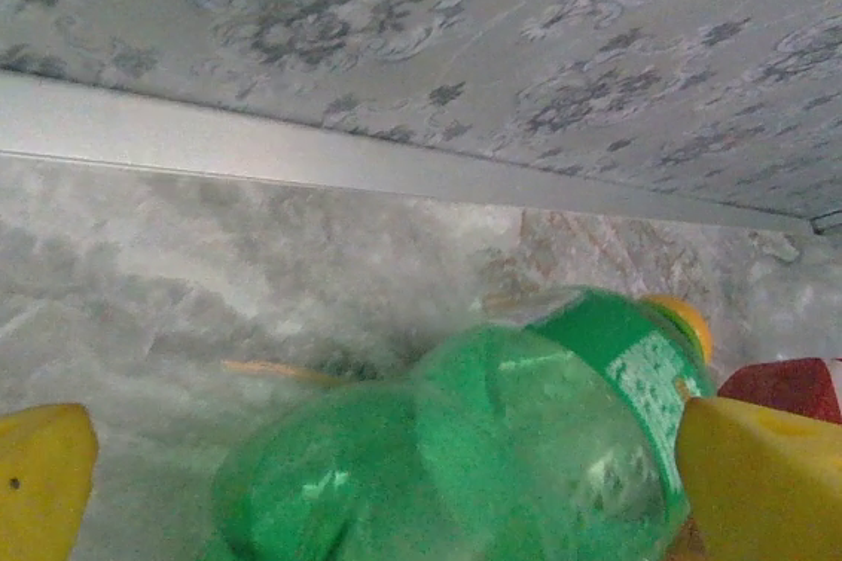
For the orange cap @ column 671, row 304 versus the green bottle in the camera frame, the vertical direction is up.
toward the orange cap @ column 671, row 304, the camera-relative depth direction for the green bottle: farther
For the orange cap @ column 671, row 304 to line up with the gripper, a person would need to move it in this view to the left.
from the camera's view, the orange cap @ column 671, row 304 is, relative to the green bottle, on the right.
